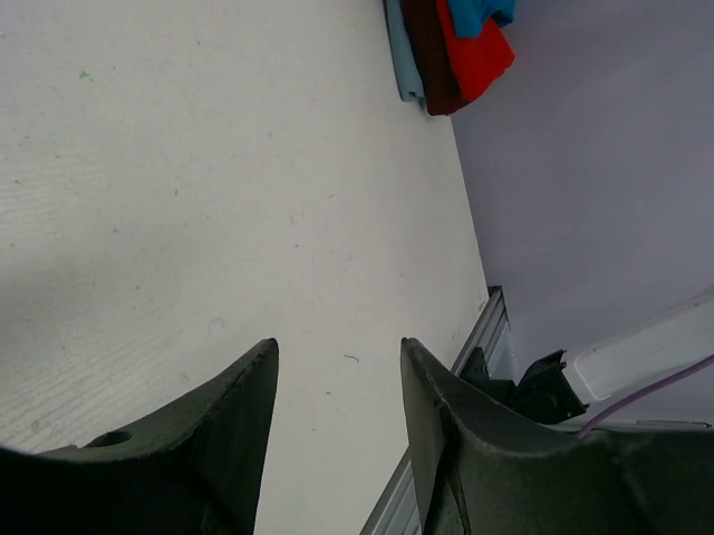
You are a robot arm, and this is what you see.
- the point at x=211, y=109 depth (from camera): 280 millimetres.
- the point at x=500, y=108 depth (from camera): 712 millimetres.
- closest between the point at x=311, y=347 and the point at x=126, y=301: The point at x=126, y=301.
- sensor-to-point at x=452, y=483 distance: 73 millimetres.
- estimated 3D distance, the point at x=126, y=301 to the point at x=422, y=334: 361 millimetres.
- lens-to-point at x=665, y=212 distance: 660 millimetres.
